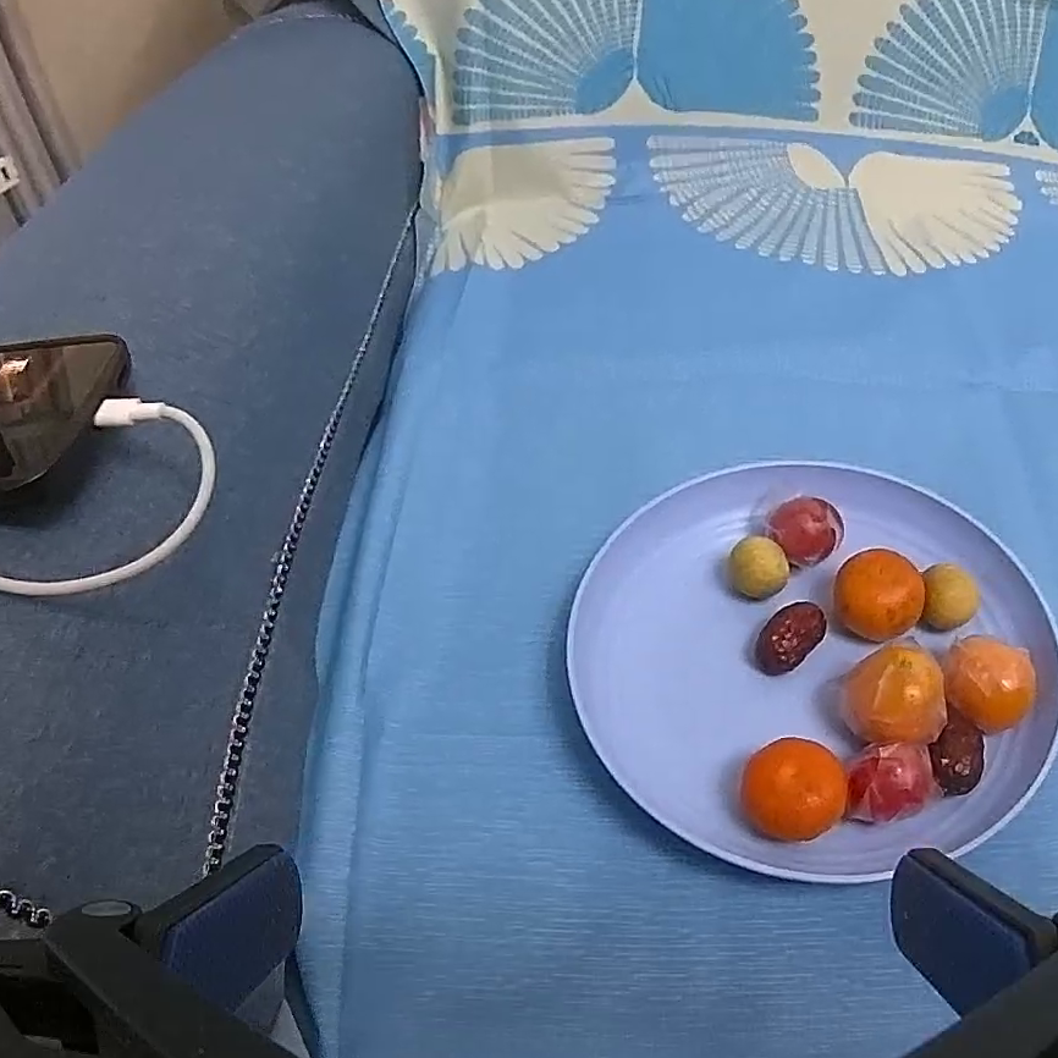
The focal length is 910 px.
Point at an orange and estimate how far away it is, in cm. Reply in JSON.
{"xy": [795, 781], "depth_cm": 30.3}
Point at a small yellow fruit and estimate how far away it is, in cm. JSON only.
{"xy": [754, 566], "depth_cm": 37.2}
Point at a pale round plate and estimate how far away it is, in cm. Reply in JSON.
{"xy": [673, 698], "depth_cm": 35.5}
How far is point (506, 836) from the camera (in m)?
0.328
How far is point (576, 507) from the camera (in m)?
0.428
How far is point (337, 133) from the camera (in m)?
0.457
